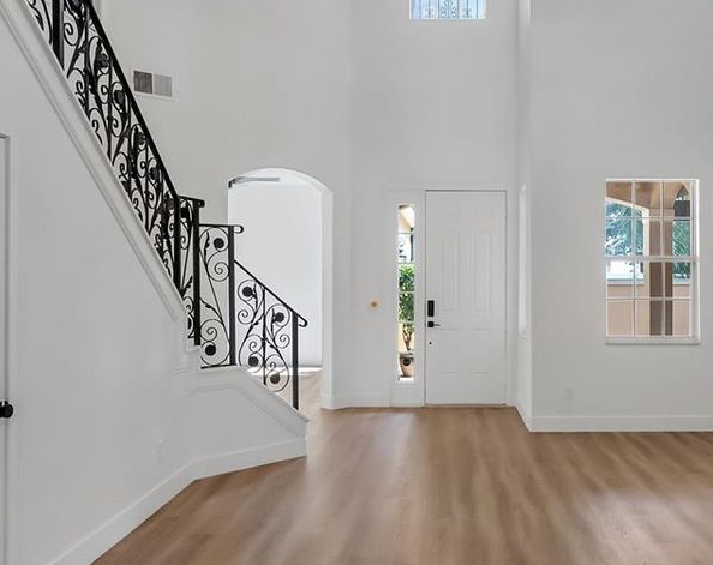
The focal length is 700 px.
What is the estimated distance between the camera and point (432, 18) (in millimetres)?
7714

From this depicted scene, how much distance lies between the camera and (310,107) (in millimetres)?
7374

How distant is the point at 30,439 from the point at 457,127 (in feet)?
18.6

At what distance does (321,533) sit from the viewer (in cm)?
422

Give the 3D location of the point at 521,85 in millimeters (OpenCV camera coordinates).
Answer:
(1766, -2107, 7256)

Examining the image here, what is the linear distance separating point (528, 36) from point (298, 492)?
4710 millimetres

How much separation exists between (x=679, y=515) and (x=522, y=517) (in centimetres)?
100

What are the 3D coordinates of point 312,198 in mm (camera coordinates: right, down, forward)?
(-699, -1363, 11159)

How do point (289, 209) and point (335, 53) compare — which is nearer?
point (335, 53)

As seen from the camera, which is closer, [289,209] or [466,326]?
[466,326]

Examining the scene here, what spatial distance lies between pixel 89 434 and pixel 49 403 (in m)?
0.42

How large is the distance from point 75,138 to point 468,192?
499 cm

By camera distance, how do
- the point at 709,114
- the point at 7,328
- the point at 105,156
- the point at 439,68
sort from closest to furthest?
1. the point at 7,328
2. the point at 105,156
3. the point at 709,114
4. the point at 439,68

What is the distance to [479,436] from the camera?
258 inches

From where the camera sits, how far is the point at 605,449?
602cm

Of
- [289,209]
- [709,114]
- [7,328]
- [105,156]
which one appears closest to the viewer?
[7,328]

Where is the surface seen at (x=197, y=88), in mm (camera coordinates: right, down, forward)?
(-1496, -1838, 6504)

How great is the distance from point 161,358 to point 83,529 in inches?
46.9

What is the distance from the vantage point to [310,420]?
7.26 metres

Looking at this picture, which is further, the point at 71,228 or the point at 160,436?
the point at 160,436

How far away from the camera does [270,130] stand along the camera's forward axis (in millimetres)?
7061

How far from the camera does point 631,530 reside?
4.19 meters

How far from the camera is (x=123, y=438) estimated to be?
4.16 m
